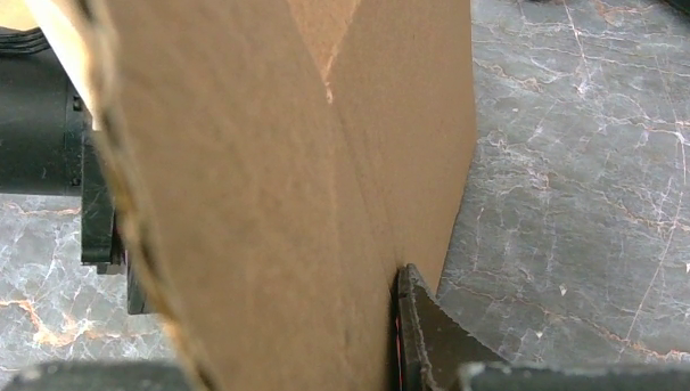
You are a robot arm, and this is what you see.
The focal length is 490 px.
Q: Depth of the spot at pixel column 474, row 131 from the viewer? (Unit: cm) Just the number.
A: 26.3
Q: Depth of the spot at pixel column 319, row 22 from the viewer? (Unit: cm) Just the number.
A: 9.9
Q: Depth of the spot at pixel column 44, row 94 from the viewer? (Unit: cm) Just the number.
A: 17.0
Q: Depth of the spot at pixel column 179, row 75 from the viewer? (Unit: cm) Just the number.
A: 5.1
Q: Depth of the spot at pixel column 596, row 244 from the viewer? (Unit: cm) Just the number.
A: 22.5
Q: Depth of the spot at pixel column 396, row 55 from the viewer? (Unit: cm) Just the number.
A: 13.3
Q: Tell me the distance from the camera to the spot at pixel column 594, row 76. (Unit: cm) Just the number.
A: 27.2
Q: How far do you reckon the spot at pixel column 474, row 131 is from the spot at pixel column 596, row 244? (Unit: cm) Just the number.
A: 8.6
